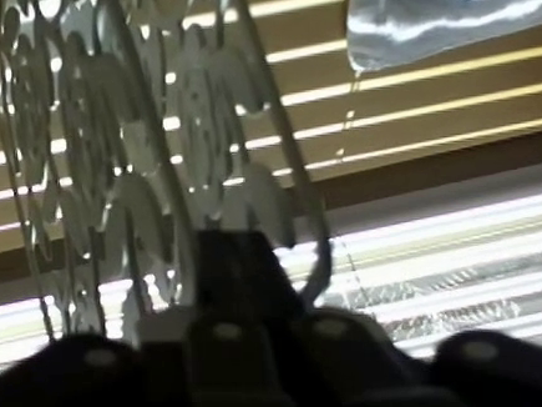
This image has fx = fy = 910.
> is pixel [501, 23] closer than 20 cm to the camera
no
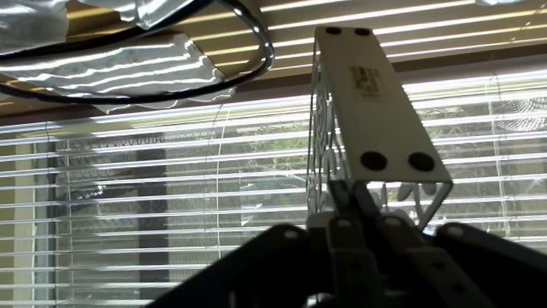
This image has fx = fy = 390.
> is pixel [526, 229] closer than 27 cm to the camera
no
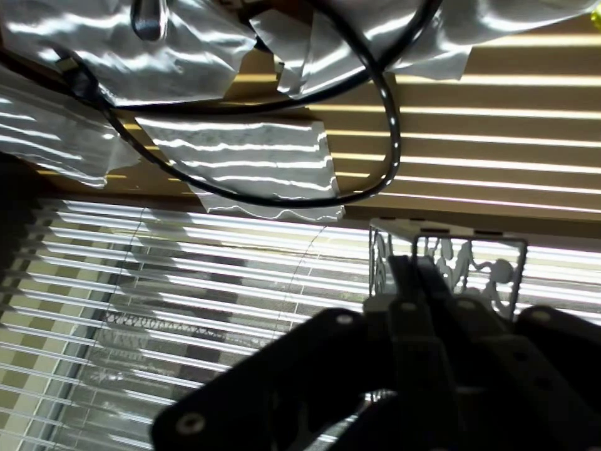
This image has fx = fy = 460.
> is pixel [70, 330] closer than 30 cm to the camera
no
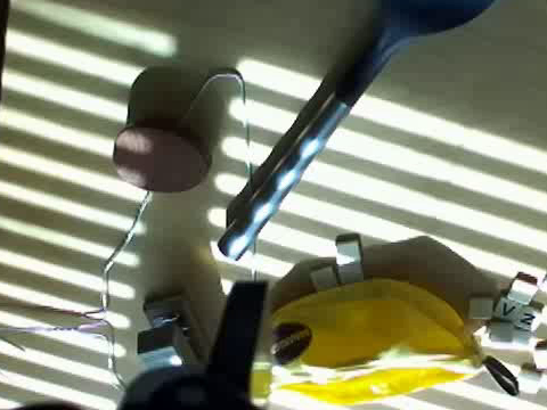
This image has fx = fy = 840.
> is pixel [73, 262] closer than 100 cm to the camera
yes
